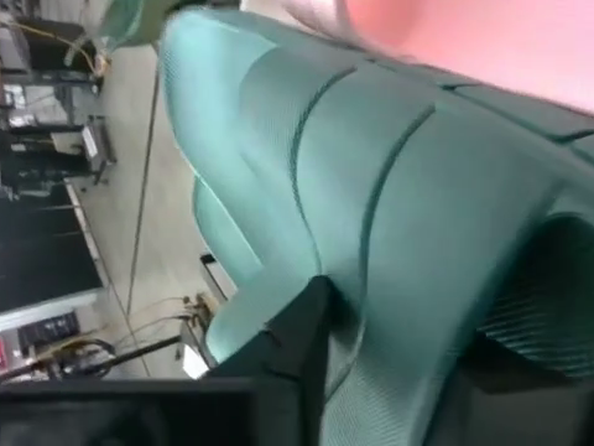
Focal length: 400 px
What is the true 3D distance from the point at (535, 209) to the point at (291, 306) (meters)? No need to be exact. Leave out the unit. 0.05
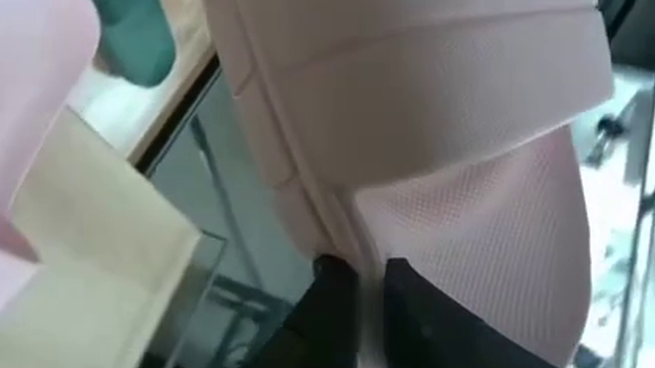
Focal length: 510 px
What is the true 3D distance from the point at (228, 334) to the point at (518, 27) (meters)? No need to be exact. Leave out the unit. 3.47
